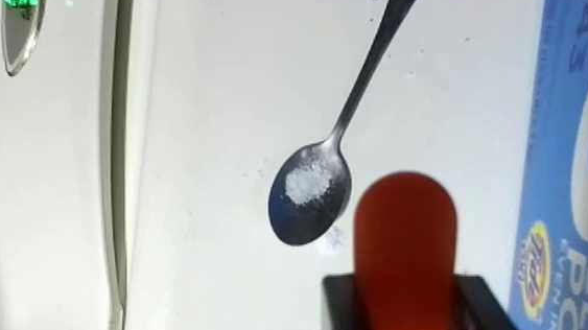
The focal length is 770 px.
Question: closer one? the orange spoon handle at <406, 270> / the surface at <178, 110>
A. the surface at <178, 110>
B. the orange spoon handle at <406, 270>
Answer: B.

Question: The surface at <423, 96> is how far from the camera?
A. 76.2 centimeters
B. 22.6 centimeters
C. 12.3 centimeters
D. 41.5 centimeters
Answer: D.

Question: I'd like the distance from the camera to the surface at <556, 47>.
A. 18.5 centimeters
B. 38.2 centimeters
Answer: B.

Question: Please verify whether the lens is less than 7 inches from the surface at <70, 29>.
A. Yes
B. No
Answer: B.

